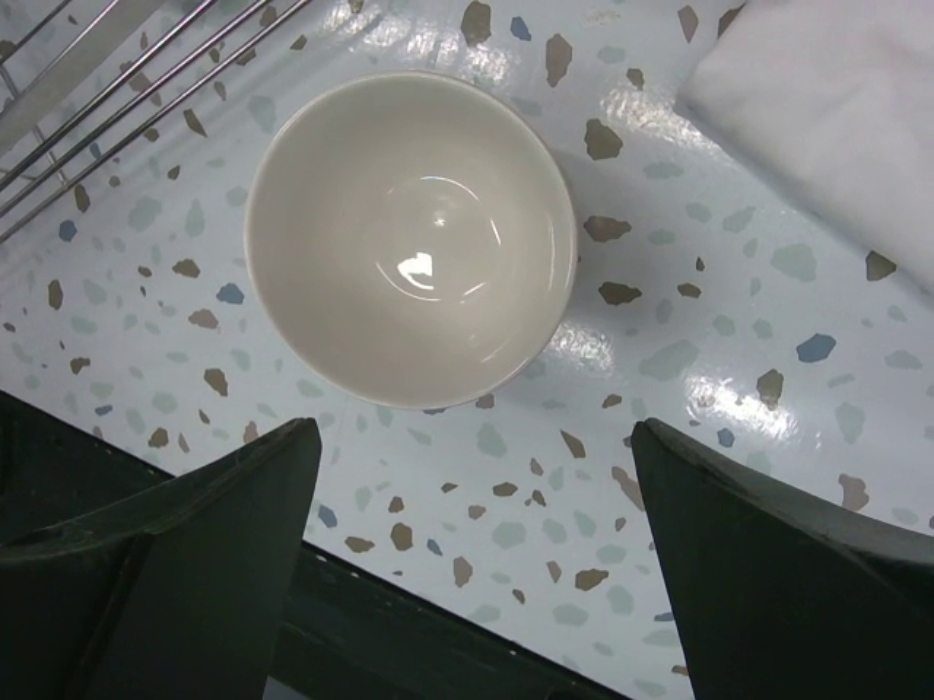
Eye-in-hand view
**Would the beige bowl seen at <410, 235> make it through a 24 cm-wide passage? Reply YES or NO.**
YES.

